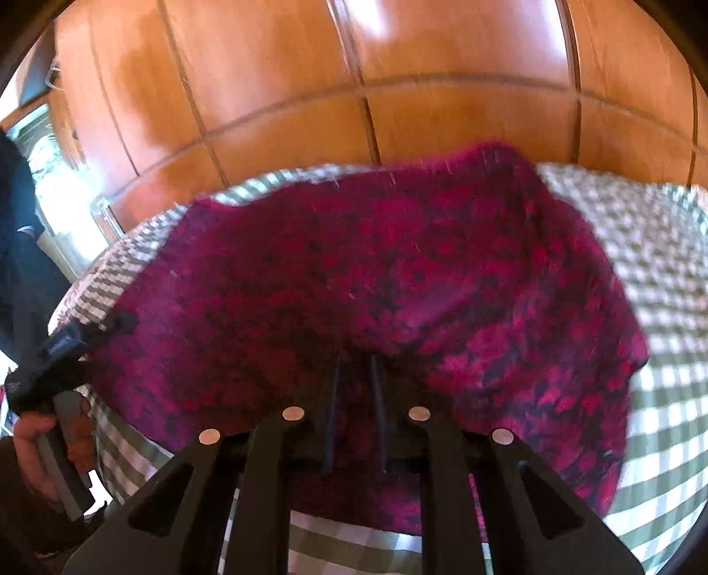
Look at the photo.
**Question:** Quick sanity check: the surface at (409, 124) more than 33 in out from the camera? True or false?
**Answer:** false

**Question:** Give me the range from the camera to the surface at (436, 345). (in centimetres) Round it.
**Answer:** The depth is 13 cm.

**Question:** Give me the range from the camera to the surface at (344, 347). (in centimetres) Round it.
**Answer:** I'd estimate 14 cm.

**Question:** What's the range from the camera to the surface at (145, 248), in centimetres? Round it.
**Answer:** About 42 cm.

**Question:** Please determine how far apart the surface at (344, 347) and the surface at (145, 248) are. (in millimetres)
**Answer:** Roughly 504 mm in a straight line.

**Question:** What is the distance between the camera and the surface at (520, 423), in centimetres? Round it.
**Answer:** That's 10 cm.

